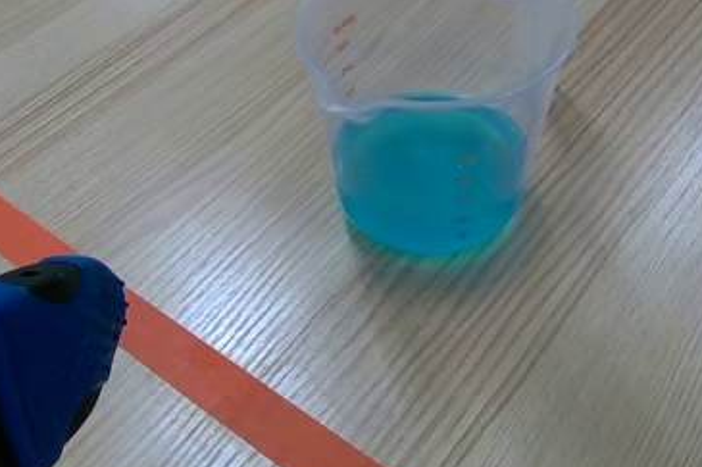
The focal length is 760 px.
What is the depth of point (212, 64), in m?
0.377
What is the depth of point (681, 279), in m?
0.273
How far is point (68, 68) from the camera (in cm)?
38.5
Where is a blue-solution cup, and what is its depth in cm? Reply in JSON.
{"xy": [431, 49], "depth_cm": 30.2}
